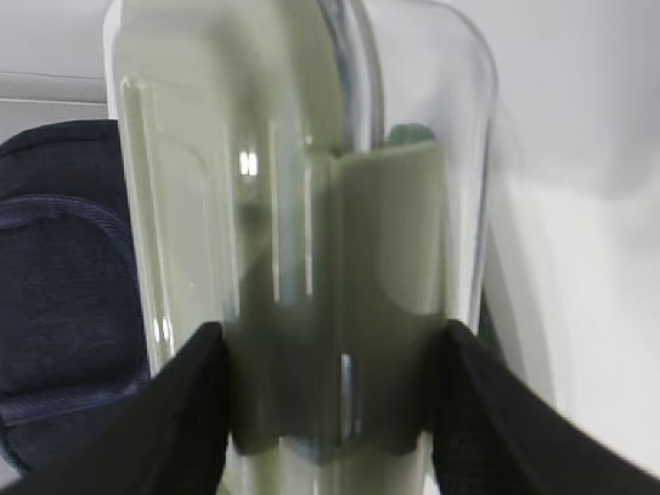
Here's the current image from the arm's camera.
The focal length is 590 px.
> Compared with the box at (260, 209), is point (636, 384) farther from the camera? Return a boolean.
True
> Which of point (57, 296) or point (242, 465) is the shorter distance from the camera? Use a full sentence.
Out of point (57, 296) and point (242, 465), closest to the camera is point (242, 465).
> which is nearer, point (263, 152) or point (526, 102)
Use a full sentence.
In the depth comparison of point (263, 152) and point (526, 102), the closer one is point (263, 152).
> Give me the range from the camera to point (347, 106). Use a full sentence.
From the viewpoint of this photo, point (347, 106) is 9.2 centimetres away.
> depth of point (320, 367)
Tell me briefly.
Looking through the camera, point (320, 367) is about 9.8 centimetres away.
